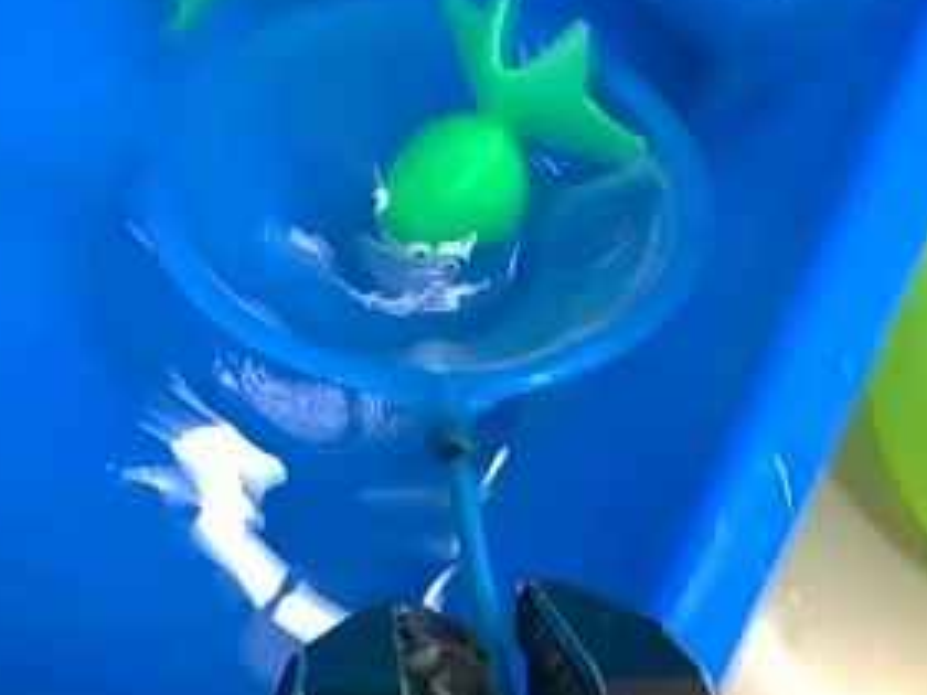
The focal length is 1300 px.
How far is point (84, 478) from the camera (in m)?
0.17
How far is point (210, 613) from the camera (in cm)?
17.2
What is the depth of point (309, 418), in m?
0.18
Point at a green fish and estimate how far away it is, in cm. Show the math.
Pixel: (475, 170)
Edges: (391, 165), (590, 39)
Size in pixels = √((590 - 391)² + (165 - 39)²) = 236 px
Actual size ≈ 3.2 cm
Depth = focal length × actual size / size in pixels = 1300 × 3.2 / 236 = 17.6 cm
